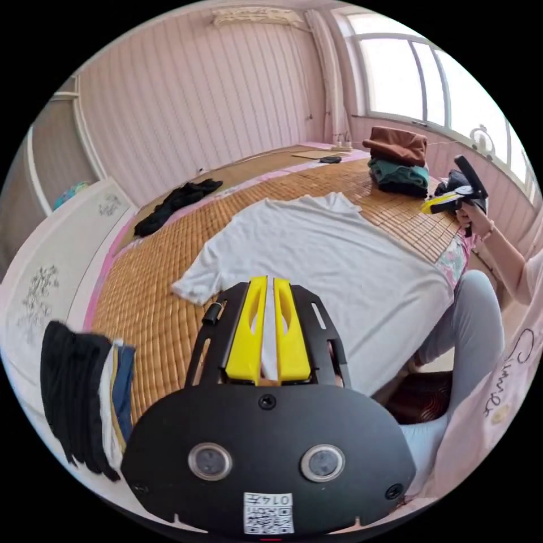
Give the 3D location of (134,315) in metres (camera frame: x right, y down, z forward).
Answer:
(-0.472, 0.130, 0.415)

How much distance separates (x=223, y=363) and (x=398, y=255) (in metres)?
0.469

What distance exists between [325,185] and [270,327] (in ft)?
2.314

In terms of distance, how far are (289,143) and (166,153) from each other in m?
1.476

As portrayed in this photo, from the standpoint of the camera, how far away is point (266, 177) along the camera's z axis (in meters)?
0.883

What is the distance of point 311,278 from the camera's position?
1.212ft

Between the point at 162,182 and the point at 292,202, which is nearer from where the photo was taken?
the point at 292,202

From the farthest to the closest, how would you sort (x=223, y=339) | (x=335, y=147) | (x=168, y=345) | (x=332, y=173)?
(x=335, y=147), (x=332, y=173), (x=168, y=345), (x=223, y=339)

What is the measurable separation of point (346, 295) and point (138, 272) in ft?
2.597

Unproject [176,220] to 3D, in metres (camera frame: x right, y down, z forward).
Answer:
(-0.549, -0.323, 0.781)

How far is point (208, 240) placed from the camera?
564 millimetres

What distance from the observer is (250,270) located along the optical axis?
420 mm

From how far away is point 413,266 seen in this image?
31.6 centimetres

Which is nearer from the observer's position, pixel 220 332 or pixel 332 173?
pixel 220 332

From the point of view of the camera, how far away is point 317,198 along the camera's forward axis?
0.598m

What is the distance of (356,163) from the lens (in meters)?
0.871

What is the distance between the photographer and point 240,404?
0.045 meters

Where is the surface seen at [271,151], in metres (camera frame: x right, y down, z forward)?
(-0.021, -1.439, 1.496)

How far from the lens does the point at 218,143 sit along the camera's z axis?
1.331m

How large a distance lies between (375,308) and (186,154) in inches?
80.80

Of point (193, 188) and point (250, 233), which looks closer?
point (250, 233)

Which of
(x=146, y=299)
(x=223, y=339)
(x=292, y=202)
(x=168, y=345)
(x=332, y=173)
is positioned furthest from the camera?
(x=332, y=173)

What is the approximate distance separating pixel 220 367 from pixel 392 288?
1.252ft
